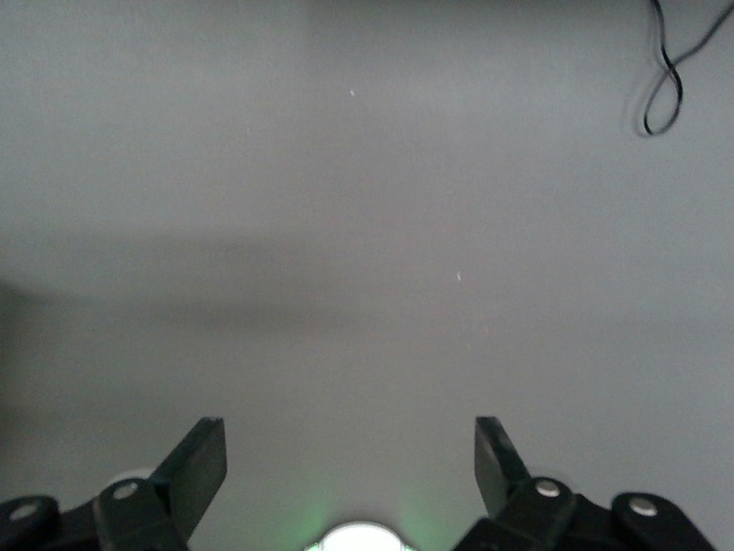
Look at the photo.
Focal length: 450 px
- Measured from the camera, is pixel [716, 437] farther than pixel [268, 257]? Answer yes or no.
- Yes
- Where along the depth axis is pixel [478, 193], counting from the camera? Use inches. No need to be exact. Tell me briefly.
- Approximately 21 in.
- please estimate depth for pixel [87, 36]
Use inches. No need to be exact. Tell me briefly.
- Somewhere near 19 in.
